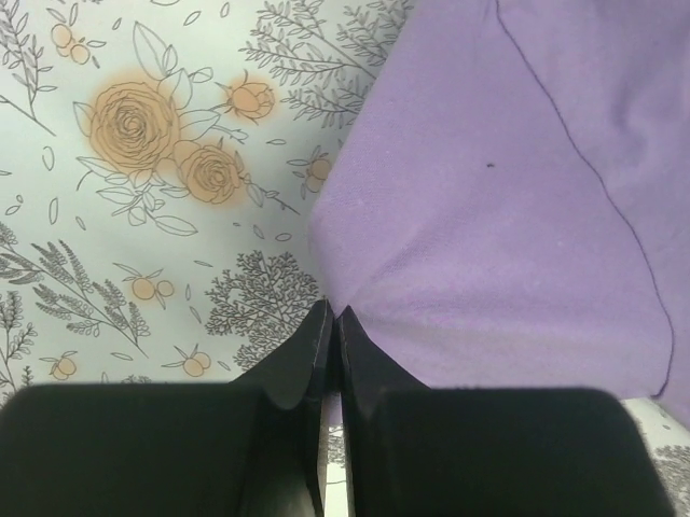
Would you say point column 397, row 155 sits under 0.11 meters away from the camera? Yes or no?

No

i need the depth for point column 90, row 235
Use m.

0.204 meters

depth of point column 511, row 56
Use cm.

19.2 centimeters

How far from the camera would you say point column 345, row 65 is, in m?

0.192 meters

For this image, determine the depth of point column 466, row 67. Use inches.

7.5 inches

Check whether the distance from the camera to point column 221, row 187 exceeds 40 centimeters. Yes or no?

No

